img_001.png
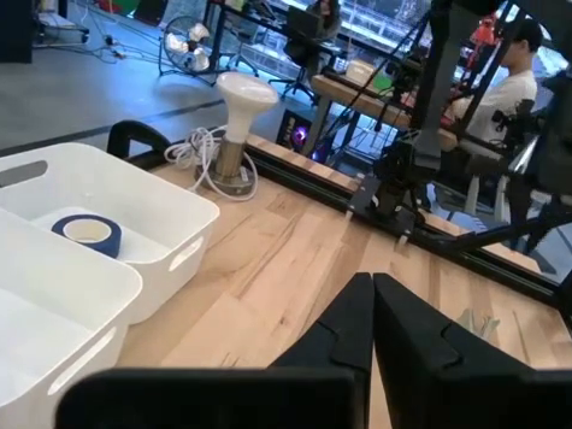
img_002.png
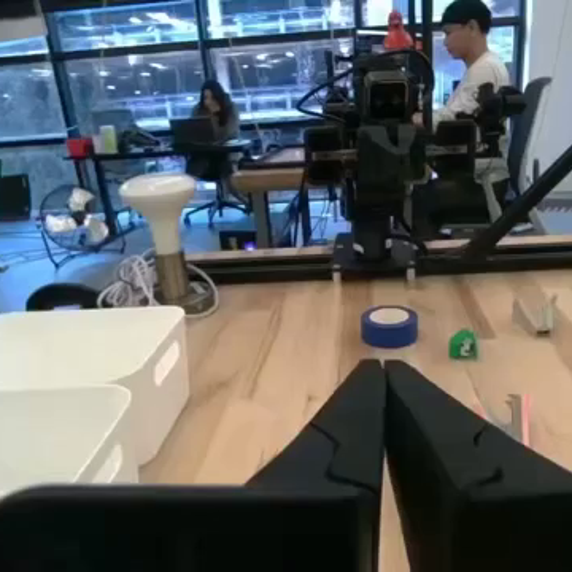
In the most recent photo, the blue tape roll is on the right.
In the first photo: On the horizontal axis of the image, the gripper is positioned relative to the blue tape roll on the right.
